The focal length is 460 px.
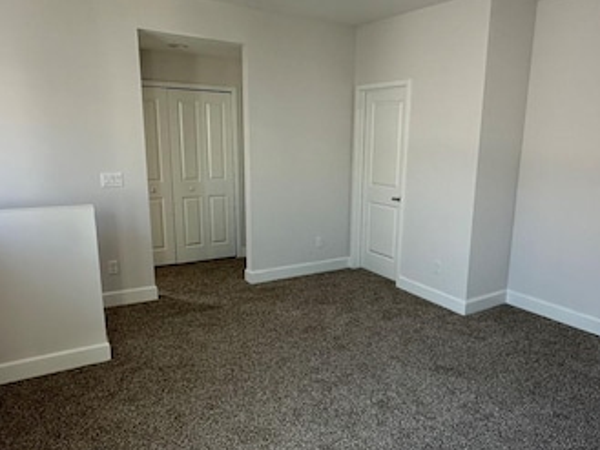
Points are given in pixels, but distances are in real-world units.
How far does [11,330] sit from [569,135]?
424 cm

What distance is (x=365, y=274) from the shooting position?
202 inches

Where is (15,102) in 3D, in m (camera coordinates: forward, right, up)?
(3.66, -2.10, 0.90)

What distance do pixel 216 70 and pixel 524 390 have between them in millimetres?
4652

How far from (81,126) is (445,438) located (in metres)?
3.53

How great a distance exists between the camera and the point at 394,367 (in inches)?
120

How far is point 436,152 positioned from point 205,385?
110 inches

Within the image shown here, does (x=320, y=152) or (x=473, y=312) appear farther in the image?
(x=320, y=152)

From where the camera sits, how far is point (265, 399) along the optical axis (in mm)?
2688

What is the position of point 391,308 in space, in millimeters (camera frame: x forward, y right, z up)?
(4091, 846, -770)

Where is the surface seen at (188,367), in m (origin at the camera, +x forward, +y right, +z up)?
(3.09, -0.72, -0.95)

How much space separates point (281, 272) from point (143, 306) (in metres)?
1.45

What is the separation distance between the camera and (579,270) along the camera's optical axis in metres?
3.62

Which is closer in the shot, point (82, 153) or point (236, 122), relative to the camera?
point (82, 153)

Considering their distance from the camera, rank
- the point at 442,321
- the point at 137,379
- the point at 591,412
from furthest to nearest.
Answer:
the point at 442,321 → the point at 137,379 → the point at 591,412

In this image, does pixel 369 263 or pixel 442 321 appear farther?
pixel 369 263

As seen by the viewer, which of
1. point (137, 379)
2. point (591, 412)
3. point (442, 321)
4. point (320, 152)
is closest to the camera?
point (591, 412)

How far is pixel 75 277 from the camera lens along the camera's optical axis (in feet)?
10.2

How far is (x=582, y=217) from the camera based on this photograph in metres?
3.56

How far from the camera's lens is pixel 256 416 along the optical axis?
253 centimetres

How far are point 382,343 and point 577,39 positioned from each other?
9.28ft

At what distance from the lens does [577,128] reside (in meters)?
3.55

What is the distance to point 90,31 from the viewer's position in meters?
3.82
